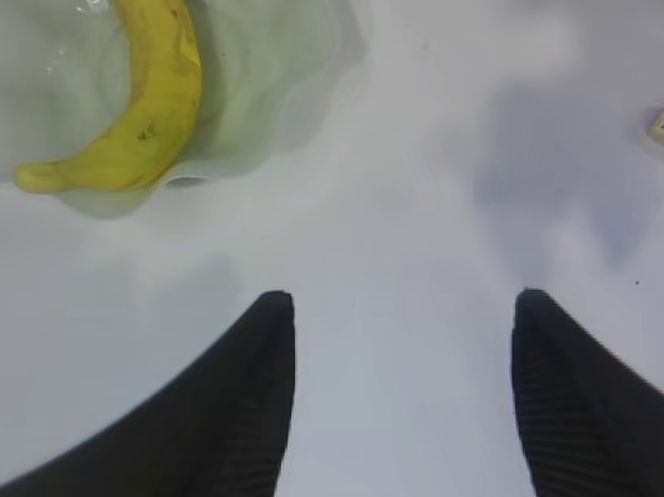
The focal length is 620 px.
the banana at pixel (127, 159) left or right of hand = Left
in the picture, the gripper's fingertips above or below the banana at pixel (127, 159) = Below
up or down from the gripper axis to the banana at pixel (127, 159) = Down
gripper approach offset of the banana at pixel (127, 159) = 7.5 inches
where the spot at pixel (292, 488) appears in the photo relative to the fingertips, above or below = Below
